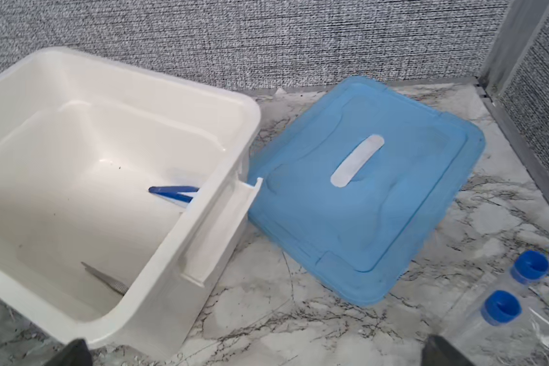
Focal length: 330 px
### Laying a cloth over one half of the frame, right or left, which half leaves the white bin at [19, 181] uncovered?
Right.

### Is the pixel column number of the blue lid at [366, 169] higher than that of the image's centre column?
Yes.

